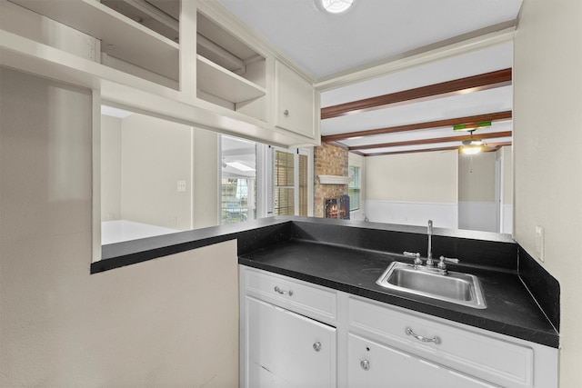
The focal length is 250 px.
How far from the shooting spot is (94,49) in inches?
40.9

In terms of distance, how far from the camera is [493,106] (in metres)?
3.18

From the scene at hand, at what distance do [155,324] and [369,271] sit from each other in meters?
1.06

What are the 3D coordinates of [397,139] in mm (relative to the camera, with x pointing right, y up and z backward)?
(2214, 1131, -5262)

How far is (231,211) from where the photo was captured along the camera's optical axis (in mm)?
3605

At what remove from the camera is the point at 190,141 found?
293 centimetres

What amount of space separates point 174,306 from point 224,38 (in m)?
1.44

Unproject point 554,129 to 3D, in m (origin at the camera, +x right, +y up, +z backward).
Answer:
(0.84, 0.21, -0.81)

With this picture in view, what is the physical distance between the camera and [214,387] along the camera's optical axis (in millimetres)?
1385

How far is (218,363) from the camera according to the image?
1.42 metres

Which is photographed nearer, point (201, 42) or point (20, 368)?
point (20, 368)

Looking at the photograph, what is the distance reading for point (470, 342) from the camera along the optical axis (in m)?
0.89

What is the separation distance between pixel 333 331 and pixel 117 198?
3.99m

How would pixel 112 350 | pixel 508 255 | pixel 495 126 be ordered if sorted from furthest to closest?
pixel 495 126 → pixel 508 255 → pixel 112 350

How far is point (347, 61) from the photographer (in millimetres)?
1784

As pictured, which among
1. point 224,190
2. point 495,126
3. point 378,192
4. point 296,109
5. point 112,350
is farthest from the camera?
point 378,192

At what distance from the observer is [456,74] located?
2129 mm

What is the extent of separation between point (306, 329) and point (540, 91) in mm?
1390

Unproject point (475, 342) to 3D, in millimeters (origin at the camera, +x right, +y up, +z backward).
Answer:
(642, -516, -885)

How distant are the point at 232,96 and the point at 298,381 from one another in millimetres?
1666

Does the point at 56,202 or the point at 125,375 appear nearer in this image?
the point at 56,202

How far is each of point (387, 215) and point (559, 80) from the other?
22.6ft
